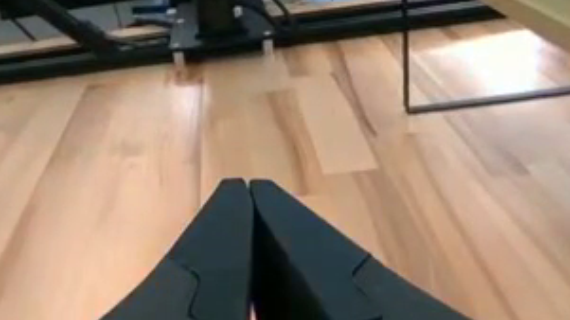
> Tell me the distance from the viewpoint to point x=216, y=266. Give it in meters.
0.073
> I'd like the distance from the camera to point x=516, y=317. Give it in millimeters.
340
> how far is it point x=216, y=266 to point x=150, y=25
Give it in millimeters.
861
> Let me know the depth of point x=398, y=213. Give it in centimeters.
42.6
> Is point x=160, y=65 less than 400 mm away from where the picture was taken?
Nope.
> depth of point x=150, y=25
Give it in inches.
34.9
